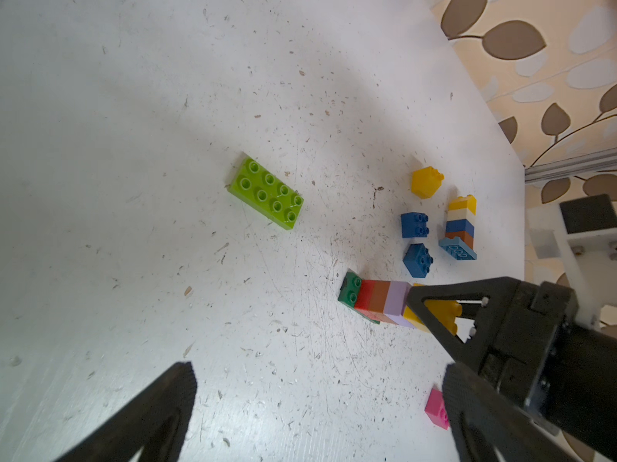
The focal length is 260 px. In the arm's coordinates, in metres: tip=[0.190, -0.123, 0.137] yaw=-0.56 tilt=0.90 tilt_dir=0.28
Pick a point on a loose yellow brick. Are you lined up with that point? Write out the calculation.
Loose yellow brick: at (426, 182)
Going straight down, the gripper lands at: (209, 325)
Offset right in the picture ≈ 0.277 m
Offset up in the picture ≈ 0.153 m
Picture right, in the arm's axes = (cos(yaw), sin(yaw)) = (cos(-0.56), sin(-0.56)) = (0.847, -0.531)
Picture up, in the arm's axes = (-sin(yaw), cos(yaw)) = (0.531, 0.847)
Move = offset right · picture right + offset up · picture up = 0.277 · (0.847, -0.531) + 0.153 · (0.531, 0.847) = (0.316, -0.017) m
New position = tip + move = (0.190, -0.123) + (0.316, -0.017) = (0.506, -0.140) m
Length of the move = √(0.316² + (-0.017)²) = 0.316 m
Lined up (within 0.02 m)? 0.316 ≥ 0.02, so no
